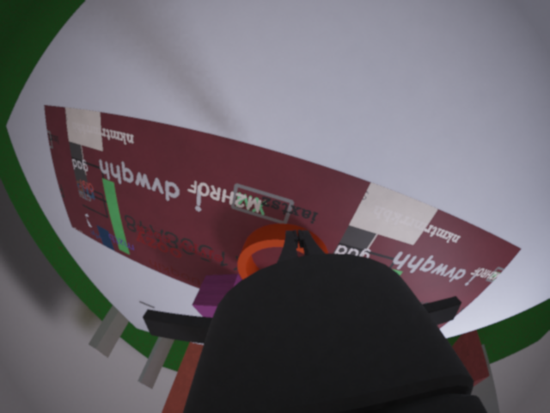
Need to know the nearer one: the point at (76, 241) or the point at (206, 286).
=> point at (206, 286)
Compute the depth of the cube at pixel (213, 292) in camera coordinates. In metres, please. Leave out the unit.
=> 0.255
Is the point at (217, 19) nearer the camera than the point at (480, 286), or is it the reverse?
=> point at (217, 19)
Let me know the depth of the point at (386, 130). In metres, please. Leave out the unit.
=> 0.155
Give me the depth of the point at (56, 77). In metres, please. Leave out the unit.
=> 0.161
